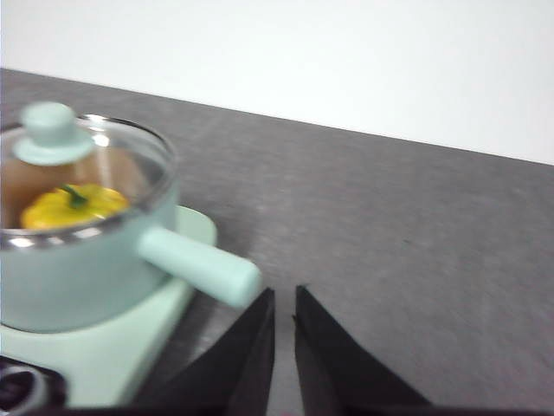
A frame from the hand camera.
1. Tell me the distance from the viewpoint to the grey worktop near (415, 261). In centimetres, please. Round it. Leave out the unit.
45
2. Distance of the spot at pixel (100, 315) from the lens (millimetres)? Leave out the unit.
279
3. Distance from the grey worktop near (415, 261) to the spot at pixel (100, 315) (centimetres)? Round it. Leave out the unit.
33
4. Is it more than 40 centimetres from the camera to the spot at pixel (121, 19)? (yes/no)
yes
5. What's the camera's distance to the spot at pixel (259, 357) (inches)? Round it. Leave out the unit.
3
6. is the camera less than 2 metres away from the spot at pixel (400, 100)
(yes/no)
yes
